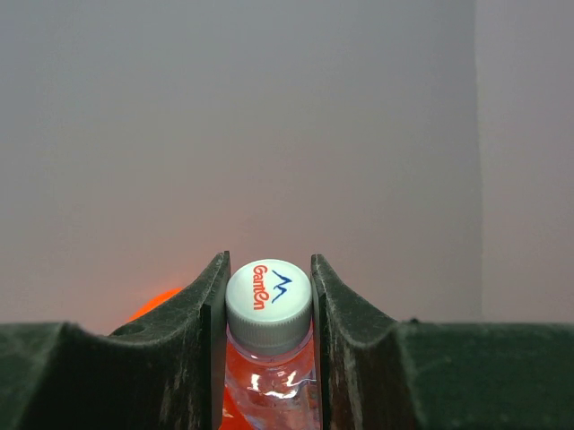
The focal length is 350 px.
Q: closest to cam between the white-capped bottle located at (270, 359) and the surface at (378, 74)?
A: the white-capped bottle located at (270, 359)
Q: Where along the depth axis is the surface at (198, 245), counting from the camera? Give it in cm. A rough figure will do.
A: about 40 cm
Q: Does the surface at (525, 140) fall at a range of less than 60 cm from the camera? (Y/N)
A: Y
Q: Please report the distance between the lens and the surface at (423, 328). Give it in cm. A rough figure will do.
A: about 3 cm
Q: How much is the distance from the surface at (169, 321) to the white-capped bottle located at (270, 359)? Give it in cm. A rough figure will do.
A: about 6 cm
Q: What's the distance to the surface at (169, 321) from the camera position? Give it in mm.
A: about 82 mm
